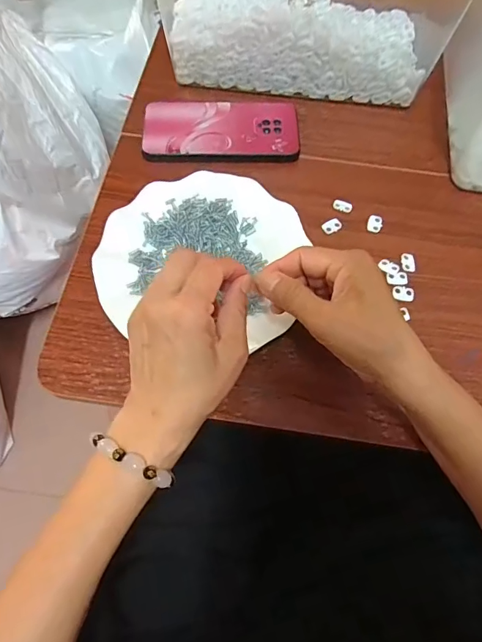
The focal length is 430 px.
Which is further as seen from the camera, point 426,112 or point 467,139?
point 426,112

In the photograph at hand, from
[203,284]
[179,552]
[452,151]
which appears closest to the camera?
[203,284]

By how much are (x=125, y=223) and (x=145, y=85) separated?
208 millimetres

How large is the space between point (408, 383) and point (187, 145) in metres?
0.322

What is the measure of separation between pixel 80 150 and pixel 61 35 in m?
0.254

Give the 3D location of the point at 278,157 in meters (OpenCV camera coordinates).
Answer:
(0.039, -0.171, 0.446)

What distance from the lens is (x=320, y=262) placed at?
0.302m

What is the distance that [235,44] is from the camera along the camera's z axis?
0.442 m

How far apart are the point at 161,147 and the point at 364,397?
315 mm

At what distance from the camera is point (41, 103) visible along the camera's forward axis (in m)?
0.639

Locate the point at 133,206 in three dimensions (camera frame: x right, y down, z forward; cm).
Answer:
(-10.1, -10.7, 39.8)

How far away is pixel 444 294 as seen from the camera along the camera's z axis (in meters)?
0.391

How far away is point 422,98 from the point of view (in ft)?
1.631

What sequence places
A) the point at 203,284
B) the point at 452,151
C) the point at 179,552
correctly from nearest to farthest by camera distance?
the point at 203,284 < the point at 179,552 < the point at 452,151

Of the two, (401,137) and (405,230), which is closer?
(405,230)

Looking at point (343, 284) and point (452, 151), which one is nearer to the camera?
point (343, 284)

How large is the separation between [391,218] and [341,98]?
0.544 feet

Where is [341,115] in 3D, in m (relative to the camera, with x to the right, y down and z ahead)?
(0.114, -0.233, 0.483)

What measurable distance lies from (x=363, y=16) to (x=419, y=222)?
29.1 cm

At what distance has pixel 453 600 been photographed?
421 mm

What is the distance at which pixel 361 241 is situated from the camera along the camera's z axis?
41.2cm

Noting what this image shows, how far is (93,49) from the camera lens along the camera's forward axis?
77.3 cm

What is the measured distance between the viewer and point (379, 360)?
268mm
